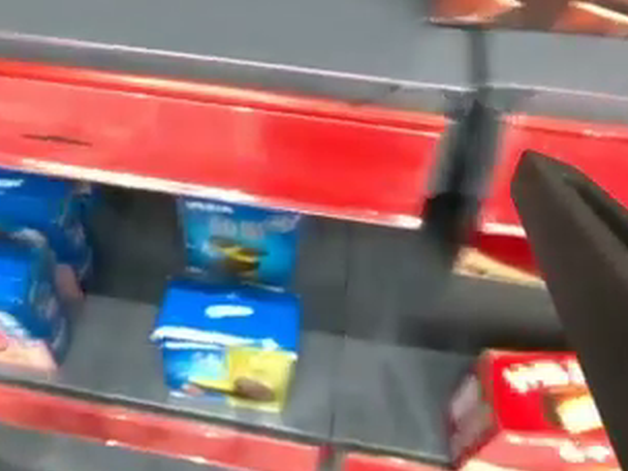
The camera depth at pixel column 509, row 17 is 0.23 meters.
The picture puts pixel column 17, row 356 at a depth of 0.54 meters.
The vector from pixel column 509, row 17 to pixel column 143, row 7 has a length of 0.12 meters.
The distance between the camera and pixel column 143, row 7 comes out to 0.23 meters.
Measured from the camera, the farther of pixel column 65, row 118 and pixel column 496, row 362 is pixel column 496, row 362.
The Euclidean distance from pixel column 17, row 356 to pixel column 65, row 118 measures 0.38 meters.
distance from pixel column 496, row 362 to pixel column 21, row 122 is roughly 0.38 meters
